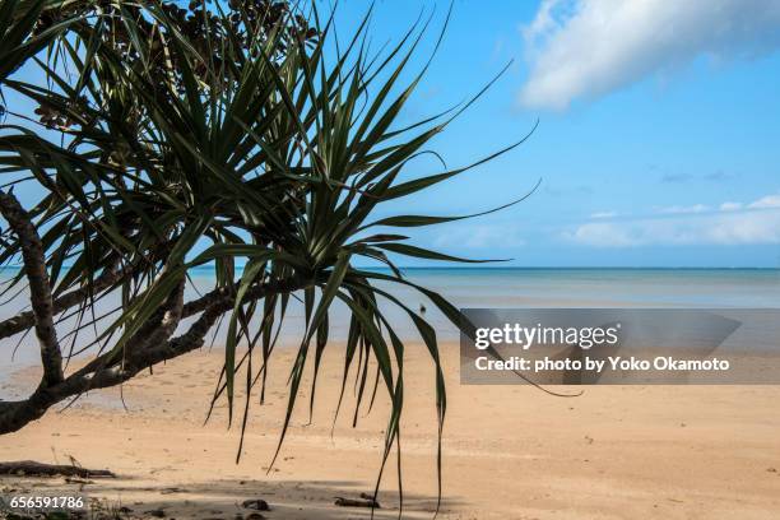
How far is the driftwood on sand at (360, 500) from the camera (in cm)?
448.4
